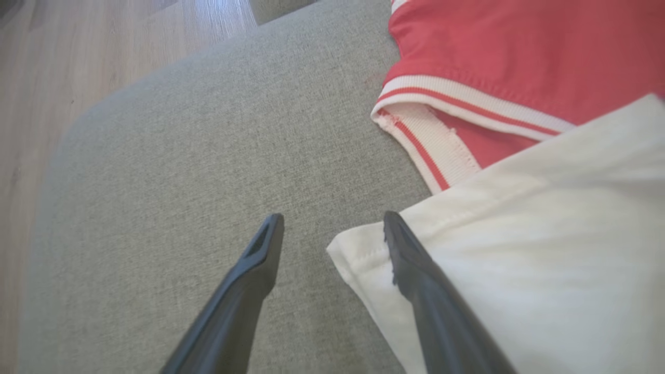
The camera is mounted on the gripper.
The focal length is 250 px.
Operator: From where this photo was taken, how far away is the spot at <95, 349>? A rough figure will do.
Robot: 0.13 metres.
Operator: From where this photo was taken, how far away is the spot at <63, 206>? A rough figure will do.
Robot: 0.16 metres.
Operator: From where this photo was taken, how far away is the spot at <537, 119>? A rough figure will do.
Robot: 0.10 metres.
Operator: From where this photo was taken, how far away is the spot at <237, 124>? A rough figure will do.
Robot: 0.14 metres.
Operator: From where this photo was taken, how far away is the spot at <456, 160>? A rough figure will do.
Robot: 0.10 metres.
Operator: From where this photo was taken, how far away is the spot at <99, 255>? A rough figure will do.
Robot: 0.14 metres.
